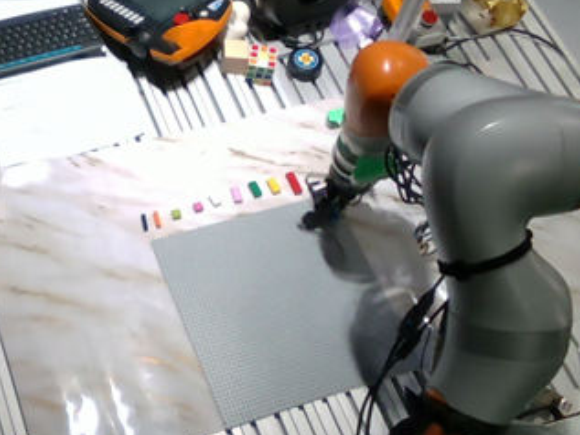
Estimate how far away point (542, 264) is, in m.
0.902
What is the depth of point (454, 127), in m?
0.883
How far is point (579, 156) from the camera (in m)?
0.853
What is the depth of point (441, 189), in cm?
88.6
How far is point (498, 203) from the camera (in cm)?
86.6
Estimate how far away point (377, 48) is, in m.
1.211
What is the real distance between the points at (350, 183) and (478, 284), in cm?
57.6
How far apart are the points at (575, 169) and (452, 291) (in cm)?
18.9
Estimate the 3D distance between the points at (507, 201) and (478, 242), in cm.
5.1
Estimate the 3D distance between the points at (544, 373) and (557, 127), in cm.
27.4
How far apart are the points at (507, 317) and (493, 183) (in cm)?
15.2
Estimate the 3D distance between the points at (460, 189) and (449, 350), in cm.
20.7
